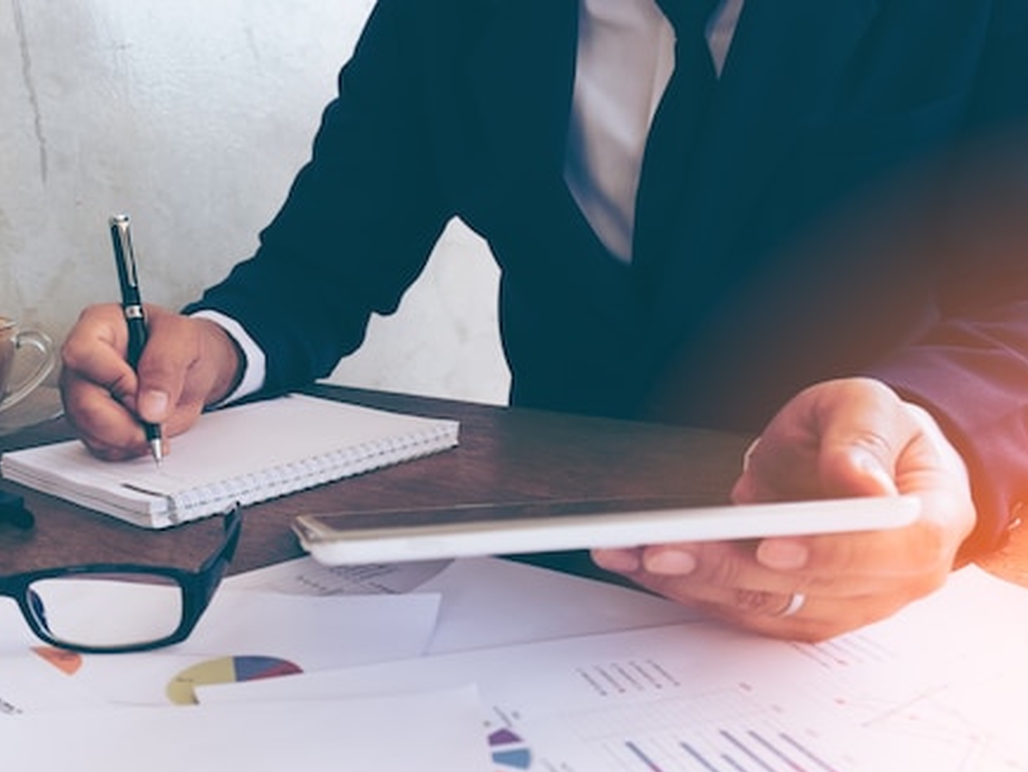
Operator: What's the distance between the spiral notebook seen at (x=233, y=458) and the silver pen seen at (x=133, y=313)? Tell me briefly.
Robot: Around 10.7 cm, point to point.
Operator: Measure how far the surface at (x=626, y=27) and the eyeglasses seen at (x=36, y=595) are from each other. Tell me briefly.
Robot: Roughly 49.6 cm in a straight line.
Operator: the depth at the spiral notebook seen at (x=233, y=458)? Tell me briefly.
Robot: Looks like 69.2 cm.
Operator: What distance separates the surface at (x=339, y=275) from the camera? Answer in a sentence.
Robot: It's 93.9 cm away.
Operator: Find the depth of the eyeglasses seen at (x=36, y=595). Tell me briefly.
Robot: 54.6 cm or so.
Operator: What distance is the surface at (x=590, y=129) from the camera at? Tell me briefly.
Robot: Around 85.4 cm.
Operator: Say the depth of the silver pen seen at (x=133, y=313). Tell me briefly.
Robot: Estimated at 75.0 cm.
